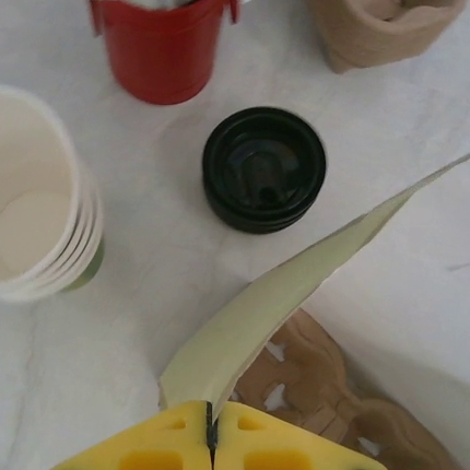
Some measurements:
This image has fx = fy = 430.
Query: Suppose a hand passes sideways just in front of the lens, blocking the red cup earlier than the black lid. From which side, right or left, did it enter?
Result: Left.
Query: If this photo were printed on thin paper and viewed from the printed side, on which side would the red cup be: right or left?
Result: Left.
